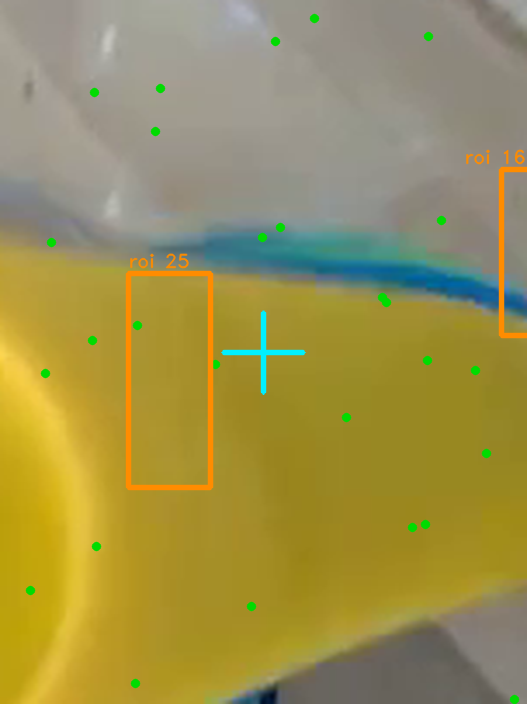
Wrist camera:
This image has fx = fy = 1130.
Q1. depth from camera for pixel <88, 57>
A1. 246 mm

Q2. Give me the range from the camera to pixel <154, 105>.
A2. 244 mm

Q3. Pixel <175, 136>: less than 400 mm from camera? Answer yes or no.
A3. yes

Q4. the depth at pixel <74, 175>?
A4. 221 mm

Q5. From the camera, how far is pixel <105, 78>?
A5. 244 mm

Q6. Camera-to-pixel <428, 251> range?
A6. 242 mm

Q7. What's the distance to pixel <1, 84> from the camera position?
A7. 231 mm

